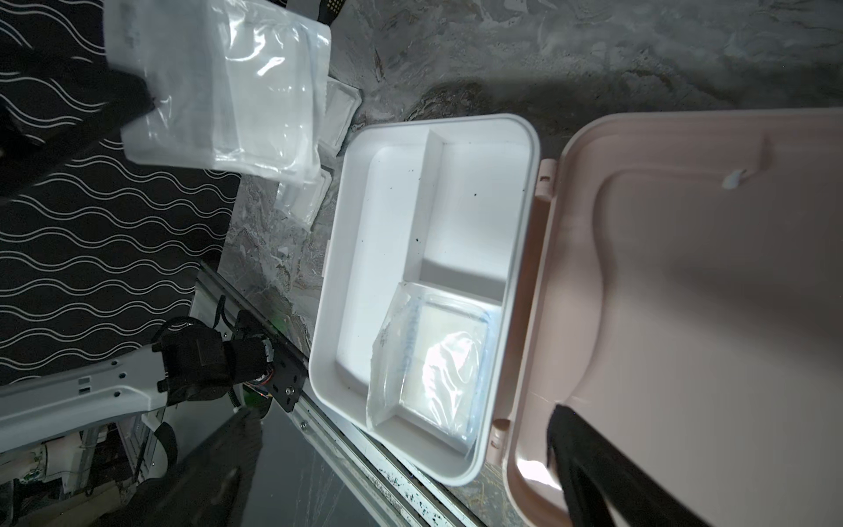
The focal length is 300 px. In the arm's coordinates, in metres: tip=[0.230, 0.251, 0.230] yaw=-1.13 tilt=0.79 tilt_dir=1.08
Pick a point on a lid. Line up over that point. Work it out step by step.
Lid: at (686, 328)
Going straight down, the gripper lands at: (493, 371)
Error right in the image ~ 0.096 m
Error up in the image ~ 0.025 m
Image right, in the arm's axes = (cos(yaw), sin(yaw)) = (cos(-1.13), sin(-1.13)) = (0.427, -0.904)
Image up, in the arm's axes = (-sin(yaw), cos(yaw)) = (0.904, 0.427)
Move = error right * image right + error up * image up = 0.096 * (0.427, -0.904) + 0.025 * (0.904, 0.427) = (0.064, -0.076) m
Target = tip + move = (0.230, 0.251) + (0.064, -0.076) = (0.294, 0.175) m
Length of the move = sqrt(0.064**2 + (-0.076)**2) = 0.099 m
Lined up already (within 0.02 m)? 0.099 >= 0.02, so no
